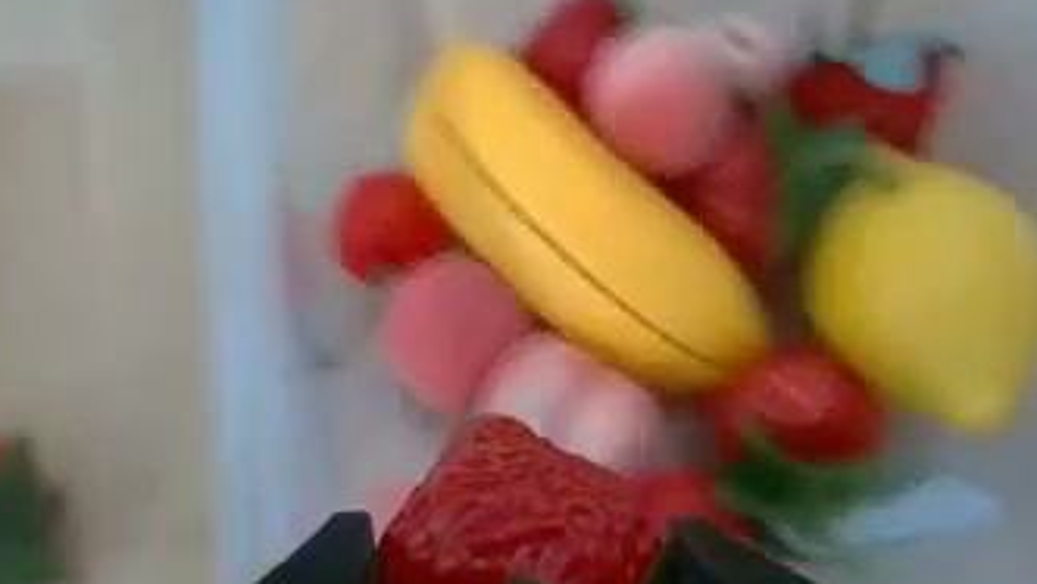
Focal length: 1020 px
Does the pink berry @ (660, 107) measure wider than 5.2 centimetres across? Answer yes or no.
No.
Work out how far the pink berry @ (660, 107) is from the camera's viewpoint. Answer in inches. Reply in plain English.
Relative to the camera, the pink berry @ (660, 107) sits at a depth of 7.6 inches.
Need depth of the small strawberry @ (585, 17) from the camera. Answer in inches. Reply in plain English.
The distance from the camera to the small strawberry @ (585, 17) is 8.3 inches.
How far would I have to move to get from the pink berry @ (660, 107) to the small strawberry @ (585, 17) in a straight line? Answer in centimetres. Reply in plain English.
The small strawberry @ (585, 17) lies at a distance from the pink berry @ (660, 107) of about 3.3 centimetres.
